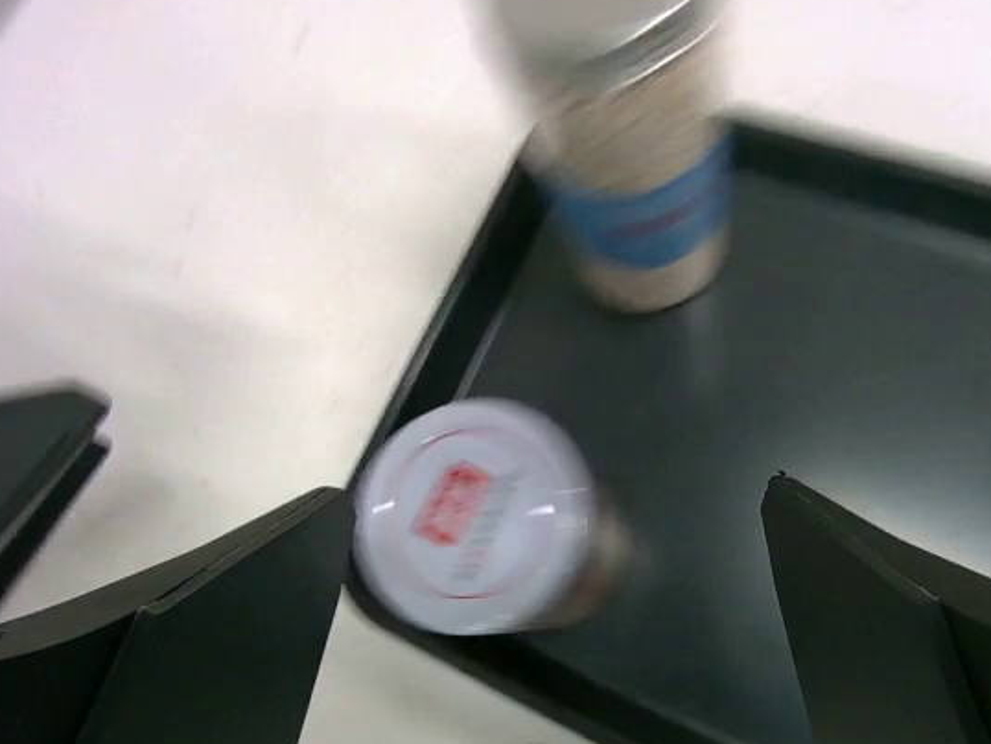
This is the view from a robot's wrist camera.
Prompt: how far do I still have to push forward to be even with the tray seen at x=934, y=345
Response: 112 millimeters

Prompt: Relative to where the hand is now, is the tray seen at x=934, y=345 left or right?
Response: right

